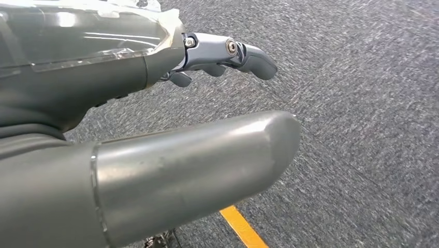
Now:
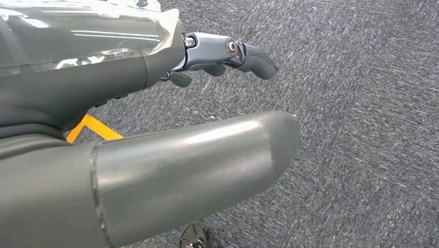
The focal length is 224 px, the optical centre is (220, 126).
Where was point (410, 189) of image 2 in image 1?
out of view
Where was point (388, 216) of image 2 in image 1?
out of view
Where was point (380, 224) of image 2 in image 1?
out of view
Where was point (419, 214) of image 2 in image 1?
out of view
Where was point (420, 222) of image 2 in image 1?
out of view
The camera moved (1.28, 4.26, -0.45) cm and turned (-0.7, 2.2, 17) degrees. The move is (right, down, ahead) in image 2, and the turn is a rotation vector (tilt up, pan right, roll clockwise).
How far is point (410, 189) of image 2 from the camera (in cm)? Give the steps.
Same point in image 1: out of view, so can't triangulate
Estimated depth: about 50.8 cm
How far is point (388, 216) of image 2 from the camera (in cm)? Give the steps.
Same point in image 1: out of view, so can't triangulate
Estimated depth: about 50.7 cm
